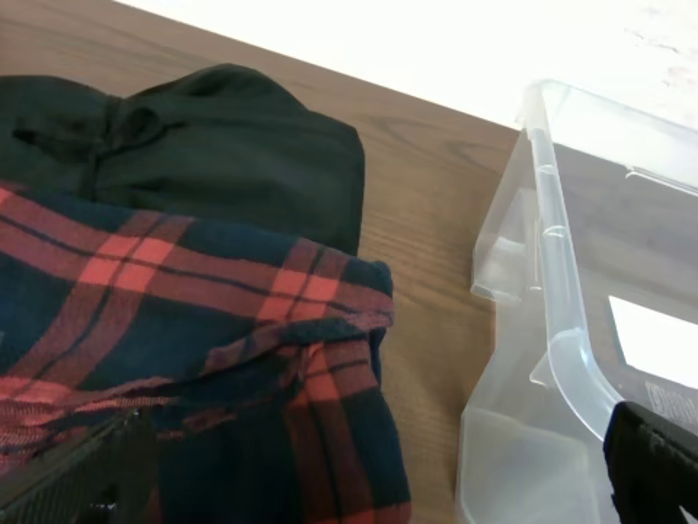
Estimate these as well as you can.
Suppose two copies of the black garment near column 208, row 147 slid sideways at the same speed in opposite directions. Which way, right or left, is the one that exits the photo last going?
right
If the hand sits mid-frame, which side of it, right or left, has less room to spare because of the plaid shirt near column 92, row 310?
left
